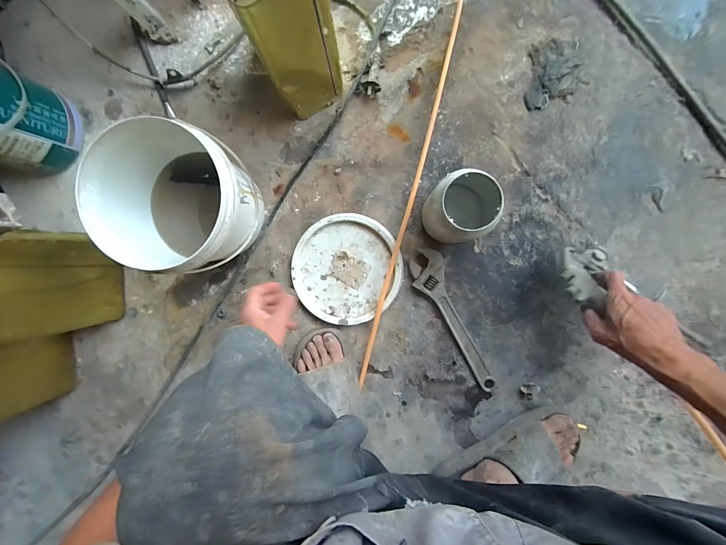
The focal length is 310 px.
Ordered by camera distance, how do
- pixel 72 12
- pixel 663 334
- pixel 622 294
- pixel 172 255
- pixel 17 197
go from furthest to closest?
1. pixel 17 197
2. pixel 72 12
3. pixel 172 255
4. pixel 622 294
5. pixel 663 334

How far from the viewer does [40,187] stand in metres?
0.600

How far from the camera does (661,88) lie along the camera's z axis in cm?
52.5

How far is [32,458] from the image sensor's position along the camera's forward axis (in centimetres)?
66.5

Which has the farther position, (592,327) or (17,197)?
(17,197)

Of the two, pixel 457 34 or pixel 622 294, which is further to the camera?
pixel 457 34

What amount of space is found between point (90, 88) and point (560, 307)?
3.139ft

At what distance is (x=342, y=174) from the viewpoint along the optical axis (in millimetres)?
567

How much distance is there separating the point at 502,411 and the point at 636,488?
26.9 cm

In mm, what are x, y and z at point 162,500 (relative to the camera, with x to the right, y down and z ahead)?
(-102, 117, 157)

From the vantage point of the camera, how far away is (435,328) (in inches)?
22.31

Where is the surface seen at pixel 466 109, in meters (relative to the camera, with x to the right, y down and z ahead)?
(0.186, -0.292, 0.547)

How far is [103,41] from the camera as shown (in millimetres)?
571

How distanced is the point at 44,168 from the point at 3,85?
0.143 m

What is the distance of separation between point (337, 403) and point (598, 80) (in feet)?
2.341

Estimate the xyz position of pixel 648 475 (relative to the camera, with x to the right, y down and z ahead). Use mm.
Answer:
(513, 364, 548)

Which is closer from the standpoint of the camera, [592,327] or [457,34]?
[592,327]

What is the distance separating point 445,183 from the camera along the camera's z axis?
42.7 centimetres

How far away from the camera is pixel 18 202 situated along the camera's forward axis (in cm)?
60.4

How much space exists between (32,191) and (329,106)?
60.9cm

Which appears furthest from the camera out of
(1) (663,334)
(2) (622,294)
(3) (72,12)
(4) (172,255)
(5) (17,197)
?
(5) (17,197)

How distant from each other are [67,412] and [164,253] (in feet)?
1.491

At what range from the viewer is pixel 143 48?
1.845 feet
